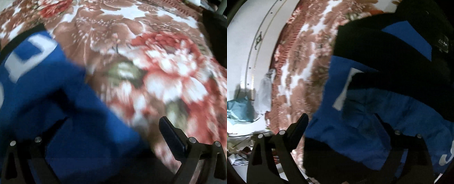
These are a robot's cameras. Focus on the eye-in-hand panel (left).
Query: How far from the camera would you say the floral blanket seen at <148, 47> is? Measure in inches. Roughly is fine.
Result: 6 in
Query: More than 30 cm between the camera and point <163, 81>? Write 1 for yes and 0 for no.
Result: 0
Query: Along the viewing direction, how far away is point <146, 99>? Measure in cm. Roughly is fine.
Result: 13 cm
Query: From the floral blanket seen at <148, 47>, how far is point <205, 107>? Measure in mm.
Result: 142 mm
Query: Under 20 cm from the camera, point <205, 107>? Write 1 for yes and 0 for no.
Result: 1
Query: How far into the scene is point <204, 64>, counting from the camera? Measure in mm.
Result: 155 mm
